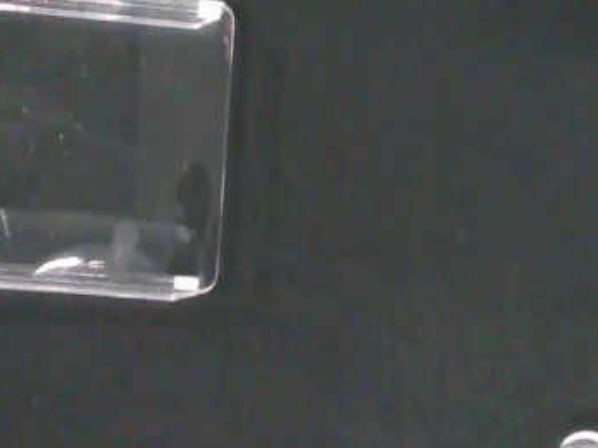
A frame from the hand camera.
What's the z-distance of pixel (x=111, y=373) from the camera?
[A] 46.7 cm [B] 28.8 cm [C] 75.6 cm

[B]

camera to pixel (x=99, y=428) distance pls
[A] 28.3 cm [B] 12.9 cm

[A]

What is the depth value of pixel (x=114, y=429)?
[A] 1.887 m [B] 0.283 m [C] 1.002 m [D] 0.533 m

[B]

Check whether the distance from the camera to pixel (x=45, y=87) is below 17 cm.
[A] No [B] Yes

[A]

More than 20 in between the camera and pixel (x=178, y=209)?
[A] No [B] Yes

[A]

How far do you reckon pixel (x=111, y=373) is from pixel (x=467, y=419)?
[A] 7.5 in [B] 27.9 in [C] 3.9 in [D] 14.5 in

[C]

